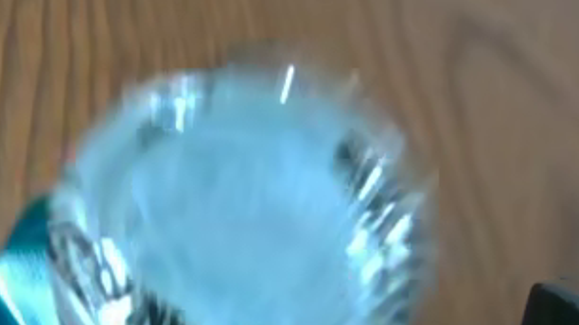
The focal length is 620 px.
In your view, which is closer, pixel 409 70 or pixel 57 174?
pixel 57 174

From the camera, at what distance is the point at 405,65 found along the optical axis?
30.9cm

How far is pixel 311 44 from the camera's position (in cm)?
30.1

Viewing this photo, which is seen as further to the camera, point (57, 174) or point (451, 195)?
point (451, 195)

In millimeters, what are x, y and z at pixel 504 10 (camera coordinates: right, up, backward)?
(113, 82, -346)

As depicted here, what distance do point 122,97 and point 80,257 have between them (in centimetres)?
22.5

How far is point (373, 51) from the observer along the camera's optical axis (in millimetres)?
308

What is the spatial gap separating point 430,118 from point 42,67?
17.8 cm

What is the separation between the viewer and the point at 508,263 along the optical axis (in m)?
0.265

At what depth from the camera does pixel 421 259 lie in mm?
256

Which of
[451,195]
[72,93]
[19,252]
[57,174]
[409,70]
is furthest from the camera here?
[409,70]

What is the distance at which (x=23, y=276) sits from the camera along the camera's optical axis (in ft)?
0.263

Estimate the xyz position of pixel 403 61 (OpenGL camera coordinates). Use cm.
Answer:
(5.4, 5.0, -30.9)

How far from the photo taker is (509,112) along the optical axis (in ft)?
1.011

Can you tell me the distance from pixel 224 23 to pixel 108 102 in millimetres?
73

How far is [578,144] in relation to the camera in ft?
1.007

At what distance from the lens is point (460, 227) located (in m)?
0.268

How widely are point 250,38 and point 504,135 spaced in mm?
125

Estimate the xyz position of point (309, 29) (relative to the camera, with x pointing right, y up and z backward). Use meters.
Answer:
(0.009, 0.066, -0.306)

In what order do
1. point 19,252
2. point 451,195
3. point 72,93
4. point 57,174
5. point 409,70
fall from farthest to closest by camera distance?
point 409,70 → point 451,195 → point 72,93 → point 57,174 → point 19,252

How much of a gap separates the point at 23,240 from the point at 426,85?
247 millimetres

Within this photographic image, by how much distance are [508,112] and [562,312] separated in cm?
23.2
